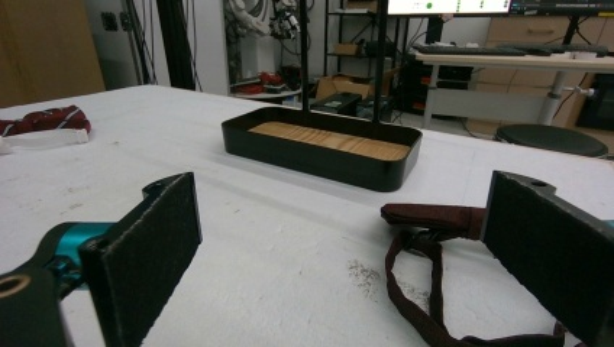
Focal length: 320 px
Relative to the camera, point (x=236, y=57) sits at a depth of 2.95 m.
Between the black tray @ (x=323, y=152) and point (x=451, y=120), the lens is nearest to the black tray @ (x=323, y=152).
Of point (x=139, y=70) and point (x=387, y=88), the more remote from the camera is point (x=387, y=88).
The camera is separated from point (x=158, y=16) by 1.31 m.
